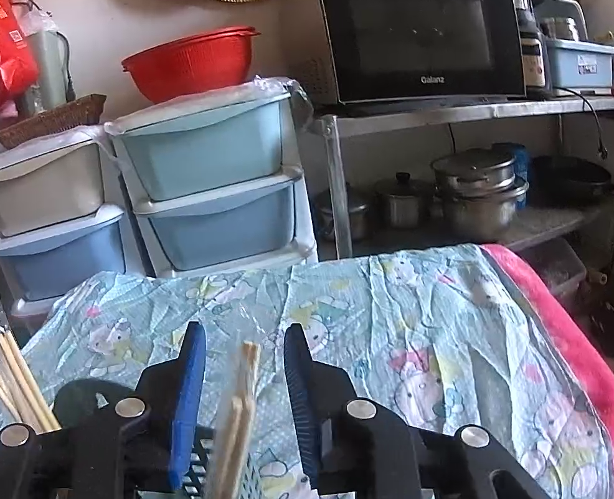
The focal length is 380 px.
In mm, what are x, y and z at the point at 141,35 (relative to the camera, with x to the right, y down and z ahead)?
(-407, -558, 811)

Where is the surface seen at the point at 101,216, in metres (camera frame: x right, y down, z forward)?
(-0.397, -0.064, 0.666)

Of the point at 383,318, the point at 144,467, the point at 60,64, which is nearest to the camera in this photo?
the point at 144,467

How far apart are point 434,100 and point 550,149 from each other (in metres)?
0.94

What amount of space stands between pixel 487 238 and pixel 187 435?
952 mm

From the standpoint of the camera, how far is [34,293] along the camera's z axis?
2.249 ft

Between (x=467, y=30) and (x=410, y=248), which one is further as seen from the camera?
(x=410, y=248)

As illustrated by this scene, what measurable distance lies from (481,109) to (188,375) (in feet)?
2.68

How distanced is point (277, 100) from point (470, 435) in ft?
2.17

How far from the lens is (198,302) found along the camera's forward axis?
22.11 inches

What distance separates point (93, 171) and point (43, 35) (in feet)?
1.49

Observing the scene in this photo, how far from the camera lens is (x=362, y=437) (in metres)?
0.07

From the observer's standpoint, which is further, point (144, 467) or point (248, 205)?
point (248, 205)

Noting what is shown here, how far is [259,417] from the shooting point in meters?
0.35

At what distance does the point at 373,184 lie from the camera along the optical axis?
1100 mm

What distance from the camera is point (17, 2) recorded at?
0.64m

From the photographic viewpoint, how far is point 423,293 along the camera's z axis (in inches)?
19.72

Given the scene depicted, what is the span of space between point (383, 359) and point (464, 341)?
0.322 feet

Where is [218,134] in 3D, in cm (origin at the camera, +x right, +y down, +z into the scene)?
(-15.0, -20.0, 63.4)

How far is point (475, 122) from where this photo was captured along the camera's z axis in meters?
1.16

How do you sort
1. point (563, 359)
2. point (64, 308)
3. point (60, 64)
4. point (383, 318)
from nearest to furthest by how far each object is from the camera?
1. point (563, 359)
2. point (383, 318)
3. point (64, 308)
4. point (60, 64)

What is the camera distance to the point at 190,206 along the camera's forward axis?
0.67 m

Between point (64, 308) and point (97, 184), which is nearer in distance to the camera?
point (64, 308)
